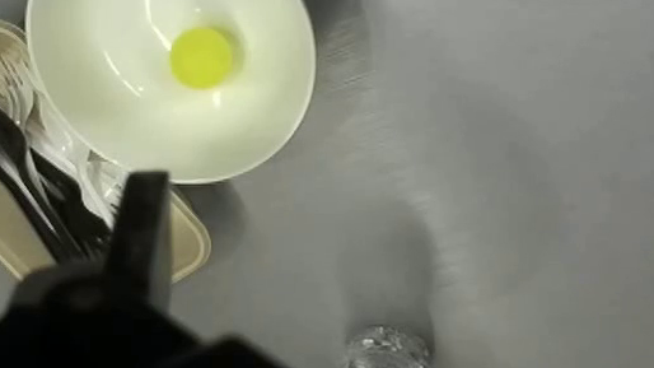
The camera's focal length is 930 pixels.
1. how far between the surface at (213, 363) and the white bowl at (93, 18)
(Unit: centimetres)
51.1 cm.
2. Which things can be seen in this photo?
There is a white bowl, a round yellow object, a beige tray of black and white cutlery, a shiny clear object and part of a black gripper.
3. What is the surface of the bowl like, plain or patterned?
Plain and glossy
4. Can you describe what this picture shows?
A white bowl holding a round yellow object sits on a grey surface beside a tray of plastic cutlery, with a shiny clear object at the bottom edge and part of a black gripper in view.
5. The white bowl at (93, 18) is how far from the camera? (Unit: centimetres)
57.5 cm.
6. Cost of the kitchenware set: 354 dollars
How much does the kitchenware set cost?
The kitchenware set costs 354 dollars.
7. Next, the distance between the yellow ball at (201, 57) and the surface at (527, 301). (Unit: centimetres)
28.4 cm.
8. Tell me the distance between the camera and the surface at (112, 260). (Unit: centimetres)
12.7 cm.
